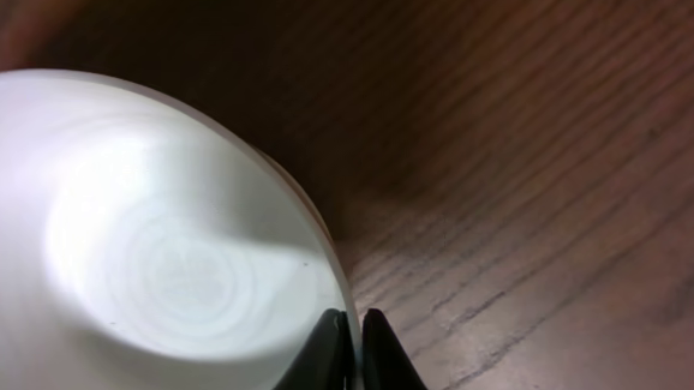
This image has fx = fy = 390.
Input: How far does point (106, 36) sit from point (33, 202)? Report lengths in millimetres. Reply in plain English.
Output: The direct distance between point (33, 202) and point (106, 36) works out to 55 millimetres.
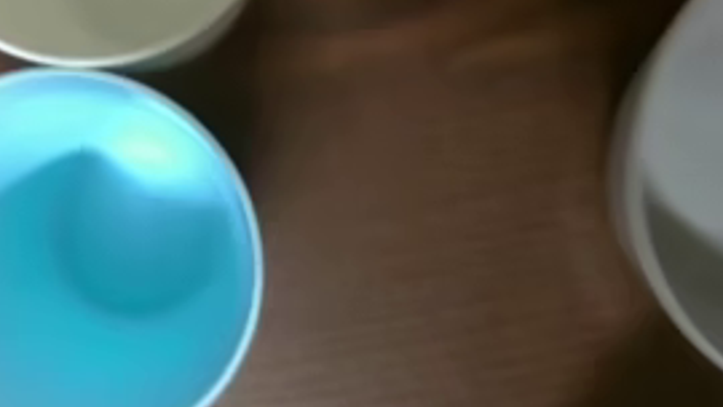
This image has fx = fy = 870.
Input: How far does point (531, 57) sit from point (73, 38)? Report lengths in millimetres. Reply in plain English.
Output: The direct distance between point (73, 38) and point (531, 57) works out to 129 millimetres.
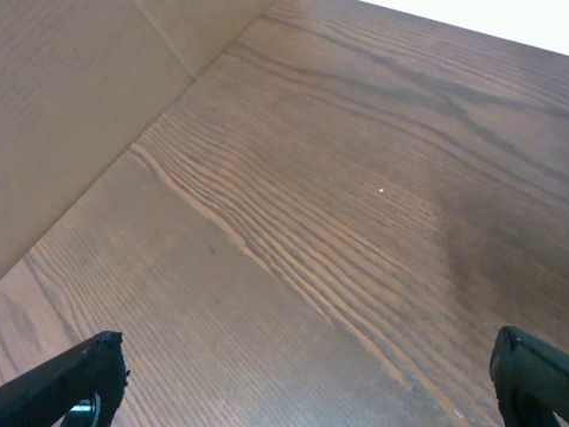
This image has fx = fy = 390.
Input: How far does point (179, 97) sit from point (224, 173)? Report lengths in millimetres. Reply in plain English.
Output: The direct distance between point (224, 173) and point (179, 97) works out to 169 millimetres.
